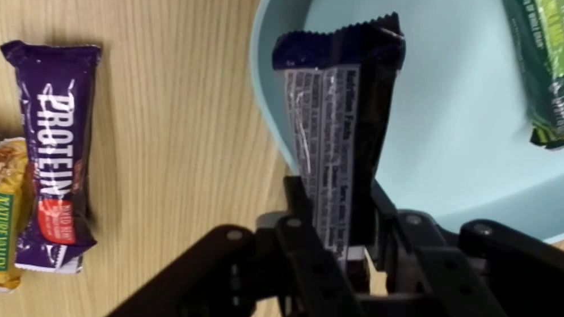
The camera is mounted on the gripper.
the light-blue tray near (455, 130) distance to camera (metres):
0.228
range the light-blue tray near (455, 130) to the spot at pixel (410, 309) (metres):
0.158
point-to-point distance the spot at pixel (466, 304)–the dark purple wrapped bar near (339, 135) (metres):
0.067
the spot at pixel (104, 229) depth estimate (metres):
0.276
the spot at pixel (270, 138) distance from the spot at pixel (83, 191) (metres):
0.123
